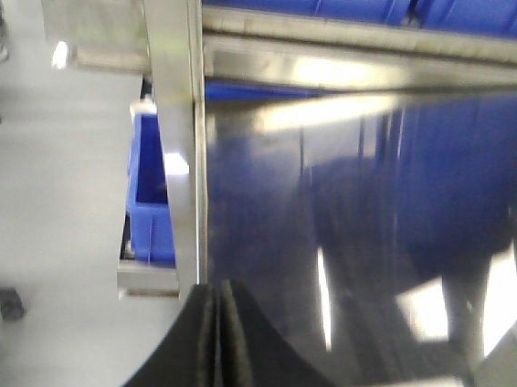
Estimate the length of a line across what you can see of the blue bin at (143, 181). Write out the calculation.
Real size ~ 33.0 cm
Opposite edges: (135, 116), (154, 261)
Size in the image = sqrt((154 - 135)**2 + (261 - 116)**2) = 146 px
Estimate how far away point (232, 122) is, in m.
0.536
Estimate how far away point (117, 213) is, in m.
1.499
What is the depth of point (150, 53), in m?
0.532
